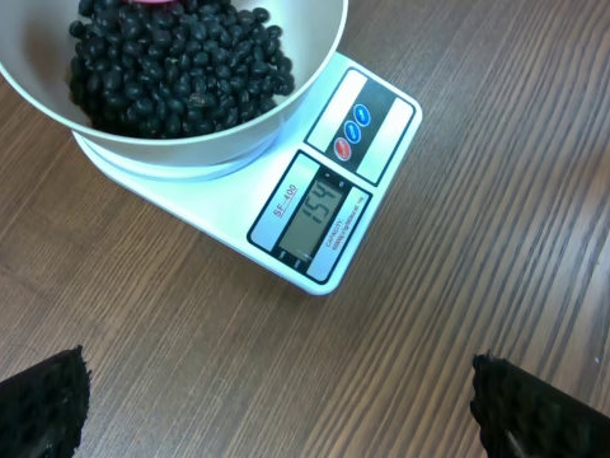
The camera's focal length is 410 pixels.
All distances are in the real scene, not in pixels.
Let me check the distance from the point at 394,256 to the point at 272,234. 8.5 cm
Let me check the distance from the point at 295,252 to the point at 386,214. 7.5 cm
Let me check the distance from the point at 596,103 to the point at 107,410. 41.0 cm
How much larger is the depth of the point at 392,181 than that of the point at 107,410? 5.9 cm
